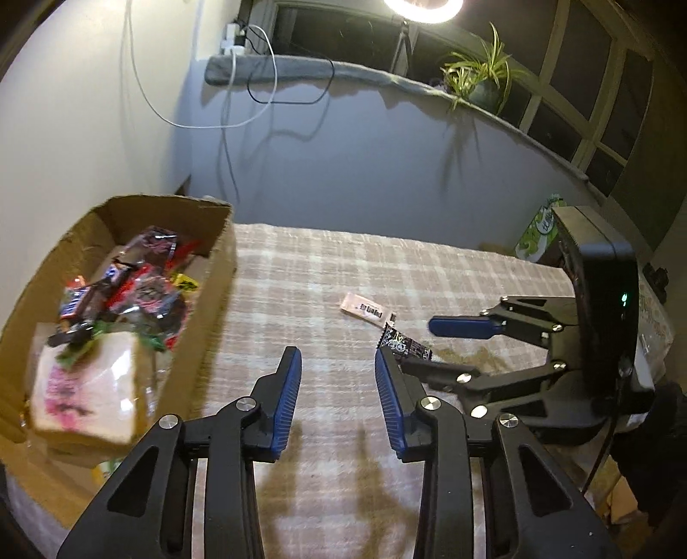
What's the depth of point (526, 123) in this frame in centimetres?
~112.3 cm

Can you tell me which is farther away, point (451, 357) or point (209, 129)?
Point (209, 129)

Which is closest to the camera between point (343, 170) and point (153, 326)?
Point (153, 326)

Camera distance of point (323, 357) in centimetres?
~19.8 cm

